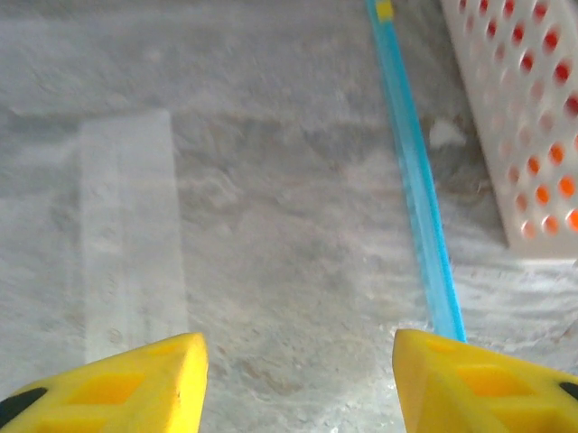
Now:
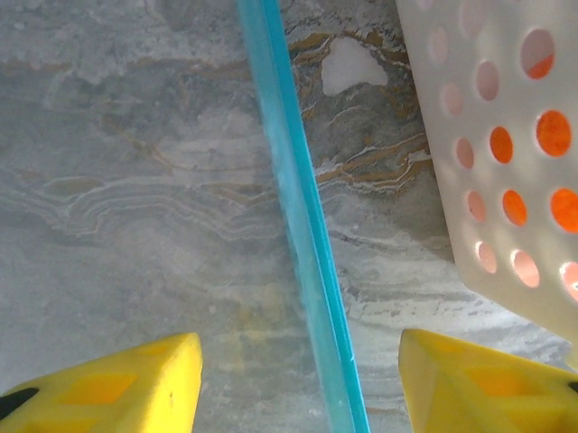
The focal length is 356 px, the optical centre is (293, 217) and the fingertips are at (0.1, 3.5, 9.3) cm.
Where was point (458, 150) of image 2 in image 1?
[509, 174]
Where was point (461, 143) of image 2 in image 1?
[511, 169]
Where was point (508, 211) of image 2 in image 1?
[539, 198]
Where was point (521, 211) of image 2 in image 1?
[545, 195]
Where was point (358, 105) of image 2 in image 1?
[449, 153]
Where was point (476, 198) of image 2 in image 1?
[521, 197]
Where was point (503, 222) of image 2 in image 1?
[537, 205]
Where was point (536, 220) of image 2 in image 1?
[553, 197]
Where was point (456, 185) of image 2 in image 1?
[509, 195]
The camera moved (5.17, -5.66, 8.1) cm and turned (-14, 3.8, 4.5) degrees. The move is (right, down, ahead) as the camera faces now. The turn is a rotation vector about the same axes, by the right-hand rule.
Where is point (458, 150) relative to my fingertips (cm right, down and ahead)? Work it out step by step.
Same point in image 1: (509, 174)
Lens distortion: small
With the camera's turn undone = (509, 174) rotated by (14, -3.8, -4.5) degrees = (483, 68)
Disparity in y = 68 − 150 = -82 px
Pixels from centre = 68 − 217 = -149 px
Depth = (focal length × move down − pixels from centre × move ahead) ÷ disparity = (356 × (-5.66) − (-149) × 8.1) ÷ (-82) = (-2014.96 − (-1206.9)) ÷ (-82) = -808.06 ÷ (-82) = 9.9 cm
Right of the camera = (x − centre x) × depth ÷ focal length = (458 − 293) × 9.9 ÷ 356 = 4.6 cm
Down from the camera = (y − centre y) × depth ÷ focal length = (150 − 217) × 9.9 ÷ 356 = -1.9 cm
Offset = (right, down, depth) − fingertips = (4.6, -1.9, 9.9) − (0.1, 3.5, 9.3) = (4.5, -5.4, 0.6) cm
Between the fingers? no
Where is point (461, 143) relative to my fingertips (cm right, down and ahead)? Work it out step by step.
Same point in image 1: (511, 169)
Lens distortion: small
With the camera's turn undone = (511, 169) rotated by (14, -3.8, -4.5) degrees = (486, 62)
Disparity in y = 62 − 143 = -81 px
Pixels from centre = 62 − 217 = -155 px
Depth = (focal length × move down − pixels from centre × move ahead) ÷ disparity = (356 × (-5.66) − (-155) × 8.1) ÷ (-81) = (-2014.96 − (-1255.5)) ÷ (-81) = -759.46 ÷ (-81) = 9.4 cm
Right of the camera = (x − centre x) × depth ÷ focal length = (461 − 293) × 9.4 ÷ 356 = 4.4 cm
Down from the camera = (y − centre y) × depth ÷ focal length = (143 − 217) × 9.4 ÷ 356 = -2.0 cm
Offset = (right, down, depth) − fingertips = (4.4, -2.0, 9.4) − (0.1, 3.5, 9.3) = (4.3, -5.5, 0.1) cm
Between the fingers? no
